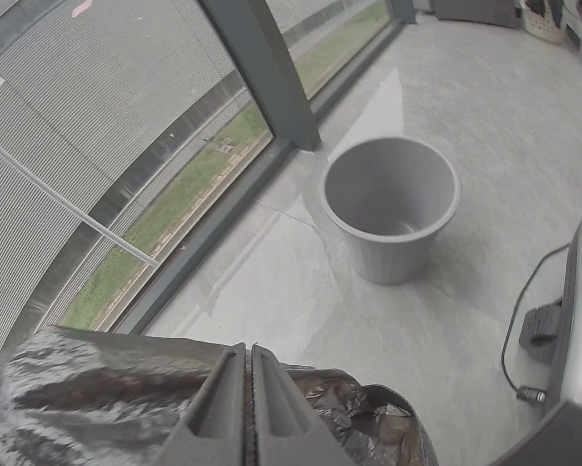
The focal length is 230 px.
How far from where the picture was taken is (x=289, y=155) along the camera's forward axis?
2.788 ft

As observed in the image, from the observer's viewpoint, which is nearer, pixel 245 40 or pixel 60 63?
pixel 60 63

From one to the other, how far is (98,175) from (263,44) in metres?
0.55

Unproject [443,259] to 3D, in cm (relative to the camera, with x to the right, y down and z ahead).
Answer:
(35.4, 6.2, 50.2)

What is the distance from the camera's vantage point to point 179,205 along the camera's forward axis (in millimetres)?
666

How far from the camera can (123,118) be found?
1.423 feet

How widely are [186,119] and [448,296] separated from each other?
0.79 m

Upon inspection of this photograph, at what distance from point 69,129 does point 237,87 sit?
1.674ft

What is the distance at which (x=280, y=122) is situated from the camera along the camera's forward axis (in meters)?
0.77

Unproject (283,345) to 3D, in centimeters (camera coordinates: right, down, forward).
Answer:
(-1.1, 26.0, 51.0)

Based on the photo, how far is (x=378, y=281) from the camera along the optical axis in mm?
502

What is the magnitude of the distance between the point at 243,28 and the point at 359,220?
58.0cm

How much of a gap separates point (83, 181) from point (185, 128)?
31.6 cm

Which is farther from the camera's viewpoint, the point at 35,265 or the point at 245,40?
the point at 245,40

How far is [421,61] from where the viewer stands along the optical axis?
3.040 feet

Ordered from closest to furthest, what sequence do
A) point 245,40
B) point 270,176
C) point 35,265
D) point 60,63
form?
1. point 60,63
2. point 35,265
3. point 245,40
4. point 270,176

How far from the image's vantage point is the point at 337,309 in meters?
0.52

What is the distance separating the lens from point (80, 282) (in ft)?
1.58

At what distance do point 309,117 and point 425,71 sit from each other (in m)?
0.68

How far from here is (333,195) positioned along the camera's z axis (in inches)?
17.20

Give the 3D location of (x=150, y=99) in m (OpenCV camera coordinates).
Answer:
(-0.346, -0.344, 0.467)

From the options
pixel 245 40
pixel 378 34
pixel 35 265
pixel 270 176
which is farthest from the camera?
pixel 378 34

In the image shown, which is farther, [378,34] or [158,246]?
[378,34]
